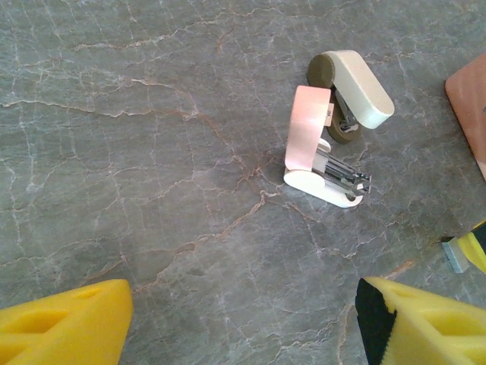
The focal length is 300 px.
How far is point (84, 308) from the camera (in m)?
0.07
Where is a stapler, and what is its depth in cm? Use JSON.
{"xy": [361, 102], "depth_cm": 19.4}
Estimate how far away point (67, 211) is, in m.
0.14
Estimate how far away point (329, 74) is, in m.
0.21
